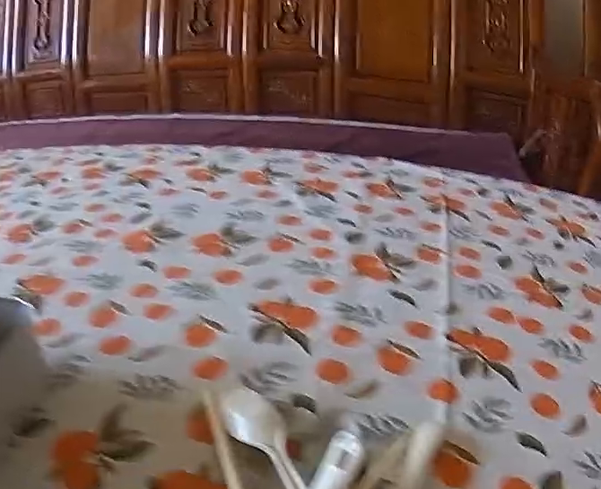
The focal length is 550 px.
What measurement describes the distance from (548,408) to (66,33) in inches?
59.44

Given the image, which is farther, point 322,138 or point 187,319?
point 322,138

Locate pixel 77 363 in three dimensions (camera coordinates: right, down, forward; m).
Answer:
(-0.143, 0.074, 0.329)

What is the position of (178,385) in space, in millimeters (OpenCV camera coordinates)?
(-73, 83, 315)

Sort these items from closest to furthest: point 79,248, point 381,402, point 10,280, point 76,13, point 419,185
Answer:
point 381,402, point 10,280, point 79,248, point 419,185, point 76,13

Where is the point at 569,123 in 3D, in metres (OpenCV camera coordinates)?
(0.449, -0.225, 0.840)

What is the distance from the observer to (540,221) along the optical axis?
0.560m

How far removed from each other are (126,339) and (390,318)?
0.183 metres

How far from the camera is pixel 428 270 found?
0.447m

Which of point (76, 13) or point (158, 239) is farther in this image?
point (76, 13)

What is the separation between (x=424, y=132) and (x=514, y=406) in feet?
3.132

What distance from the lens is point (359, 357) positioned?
13.55 inches

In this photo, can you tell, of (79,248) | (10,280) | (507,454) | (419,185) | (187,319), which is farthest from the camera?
(419,185)

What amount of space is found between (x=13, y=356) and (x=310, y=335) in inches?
7.42

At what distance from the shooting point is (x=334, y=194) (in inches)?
22.86

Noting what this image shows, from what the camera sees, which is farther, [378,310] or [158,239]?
[158,239]

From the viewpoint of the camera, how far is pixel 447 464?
0.880 ft

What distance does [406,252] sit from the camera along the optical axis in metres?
0.472

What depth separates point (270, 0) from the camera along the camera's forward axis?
4.143ft

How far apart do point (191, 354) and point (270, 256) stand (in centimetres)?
14.0

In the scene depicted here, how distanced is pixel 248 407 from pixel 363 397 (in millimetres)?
72

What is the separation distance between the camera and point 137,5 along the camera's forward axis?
4.365 ft

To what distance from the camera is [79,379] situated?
0.316 m
